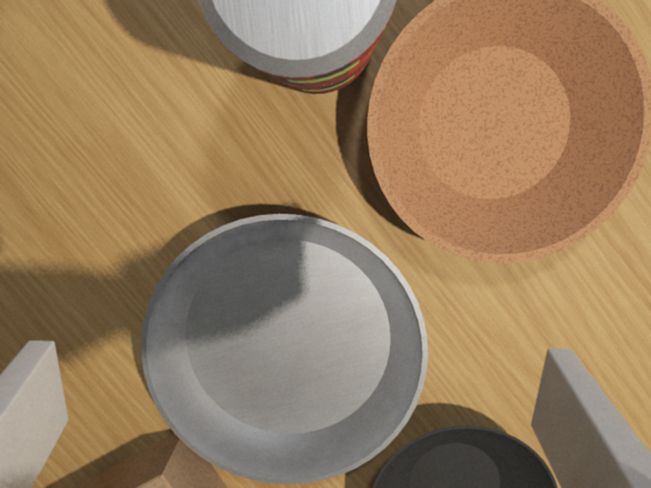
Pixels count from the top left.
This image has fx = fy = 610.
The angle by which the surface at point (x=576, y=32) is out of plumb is 38°.
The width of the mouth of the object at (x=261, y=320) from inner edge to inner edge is 5.2 in.
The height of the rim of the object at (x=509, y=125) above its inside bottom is 1.0 in.
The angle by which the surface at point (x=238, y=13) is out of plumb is 90°.
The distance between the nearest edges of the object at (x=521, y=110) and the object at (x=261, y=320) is 0.8 in.
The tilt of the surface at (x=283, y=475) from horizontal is 73°.
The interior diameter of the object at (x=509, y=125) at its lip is 4.4 in.
